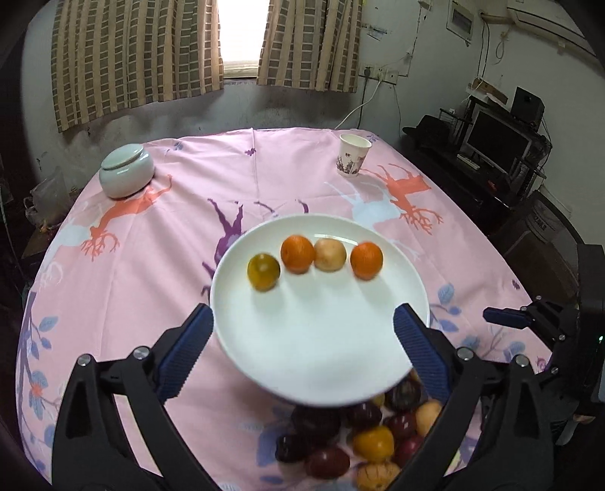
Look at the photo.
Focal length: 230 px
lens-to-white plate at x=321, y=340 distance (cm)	23.6
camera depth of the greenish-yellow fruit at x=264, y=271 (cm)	25.6
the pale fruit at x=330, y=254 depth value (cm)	28.9
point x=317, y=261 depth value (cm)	29.4
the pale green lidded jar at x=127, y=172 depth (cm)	35.6
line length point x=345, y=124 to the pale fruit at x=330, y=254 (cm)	107.1
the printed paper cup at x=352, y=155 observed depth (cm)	45.6
